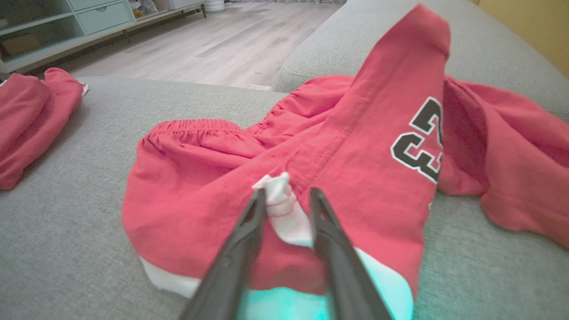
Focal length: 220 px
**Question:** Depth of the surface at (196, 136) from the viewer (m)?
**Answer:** 0.156 m.

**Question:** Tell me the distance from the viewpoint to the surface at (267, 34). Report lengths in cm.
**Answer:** 185.0 cm.

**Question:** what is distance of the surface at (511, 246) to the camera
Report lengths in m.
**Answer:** 0.115 m.

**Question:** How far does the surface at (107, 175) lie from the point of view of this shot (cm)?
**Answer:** 16.9 cm.

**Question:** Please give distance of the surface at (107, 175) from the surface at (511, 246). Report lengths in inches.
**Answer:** 10.7 in.

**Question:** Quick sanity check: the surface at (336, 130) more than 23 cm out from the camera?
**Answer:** No.

